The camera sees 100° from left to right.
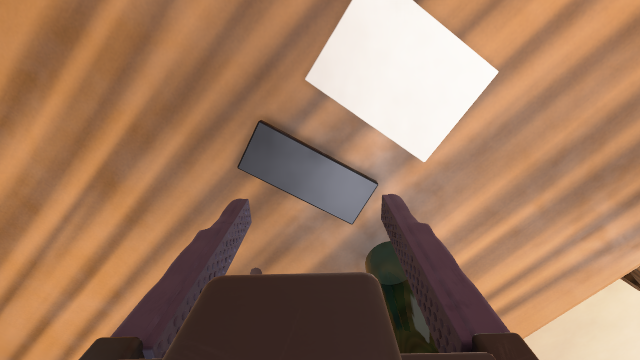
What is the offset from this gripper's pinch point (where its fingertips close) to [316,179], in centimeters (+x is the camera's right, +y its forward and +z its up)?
(-0.1, 9.5, 1.8)

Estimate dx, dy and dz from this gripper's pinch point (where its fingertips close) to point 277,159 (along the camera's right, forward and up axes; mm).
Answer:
(-38, 89, 37)

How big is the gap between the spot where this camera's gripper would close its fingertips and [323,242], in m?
0.141

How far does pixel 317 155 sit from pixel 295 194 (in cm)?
4.5

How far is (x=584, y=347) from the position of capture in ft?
4.610

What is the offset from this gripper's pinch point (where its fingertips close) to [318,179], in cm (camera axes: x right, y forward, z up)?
(0.1, 9.5, 1.8)

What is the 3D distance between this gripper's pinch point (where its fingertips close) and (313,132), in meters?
0.110

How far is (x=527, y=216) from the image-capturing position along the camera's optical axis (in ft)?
0.942

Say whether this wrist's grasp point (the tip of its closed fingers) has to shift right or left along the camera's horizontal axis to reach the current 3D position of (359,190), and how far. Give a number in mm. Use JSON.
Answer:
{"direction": "right", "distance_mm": 42}

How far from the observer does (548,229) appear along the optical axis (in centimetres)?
29.2

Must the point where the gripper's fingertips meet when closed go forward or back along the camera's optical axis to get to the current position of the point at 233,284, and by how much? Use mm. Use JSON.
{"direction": "back", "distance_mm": 121}

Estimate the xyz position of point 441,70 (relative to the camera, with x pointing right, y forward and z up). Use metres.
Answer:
(0.107, 0.236, 0.096)

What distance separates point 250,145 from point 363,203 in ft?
0.406

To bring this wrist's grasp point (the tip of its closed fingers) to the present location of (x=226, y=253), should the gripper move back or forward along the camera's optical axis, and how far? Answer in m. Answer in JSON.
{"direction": "back", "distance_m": 0.043}

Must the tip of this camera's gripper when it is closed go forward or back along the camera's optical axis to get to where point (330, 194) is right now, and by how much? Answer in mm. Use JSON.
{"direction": "forward", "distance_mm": 100}

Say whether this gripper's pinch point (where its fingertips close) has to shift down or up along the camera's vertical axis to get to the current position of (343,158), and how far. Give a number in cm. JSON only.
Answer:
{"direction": "up", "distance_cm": 3.9}

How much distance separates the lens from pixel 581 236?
295 mm

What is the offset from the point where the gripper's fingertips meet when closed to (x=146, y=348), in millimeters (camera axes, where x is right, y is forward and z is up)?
(-43, -96, -27)

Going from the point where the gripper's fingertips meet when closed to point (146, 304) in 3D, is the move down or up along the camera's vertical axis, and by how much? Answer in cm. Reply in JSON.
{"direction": "down", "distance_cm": 2.2}
